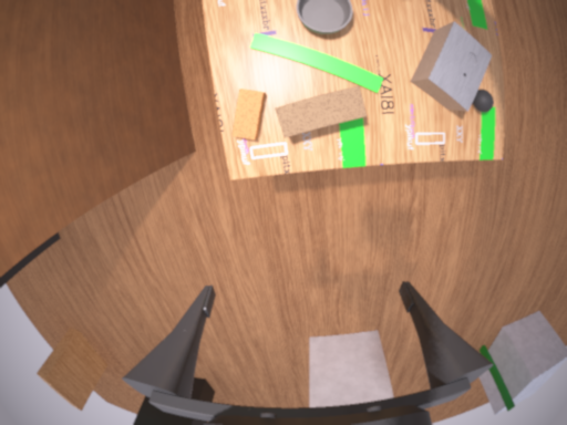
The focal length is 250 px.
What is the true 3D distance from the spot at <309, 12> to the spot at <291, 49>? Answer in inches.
3
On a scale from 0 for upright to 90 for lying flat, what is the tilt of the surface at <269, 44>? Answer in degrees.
89
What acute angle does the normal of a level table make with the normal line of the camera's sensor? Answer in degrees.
24
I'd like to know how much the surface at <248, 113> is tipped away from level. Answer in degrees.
0
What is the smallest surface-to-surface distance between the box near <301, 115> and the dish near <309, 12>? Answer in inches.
3
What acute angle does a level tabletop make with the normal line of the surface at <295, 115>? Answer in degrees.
90
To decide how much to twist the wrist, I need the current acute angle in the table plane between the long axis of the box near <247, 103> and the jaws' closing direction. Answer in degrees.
78
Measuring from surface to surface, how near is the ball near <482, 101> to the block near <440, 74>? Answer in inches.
1
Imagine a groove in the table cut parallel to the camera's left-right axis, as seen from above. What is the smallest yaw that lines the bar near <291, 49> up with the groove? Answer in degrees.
19
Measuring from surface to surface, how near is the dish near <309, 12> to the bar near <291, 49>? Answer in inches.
1
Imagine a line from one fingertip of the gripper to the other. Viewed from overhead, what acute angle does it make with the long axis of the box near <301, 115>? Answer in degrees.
16
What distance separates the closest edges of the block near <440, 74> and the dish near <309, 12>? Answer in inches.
5
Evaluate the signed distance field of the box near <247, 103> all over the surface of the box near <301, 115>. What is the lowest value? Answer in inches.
1
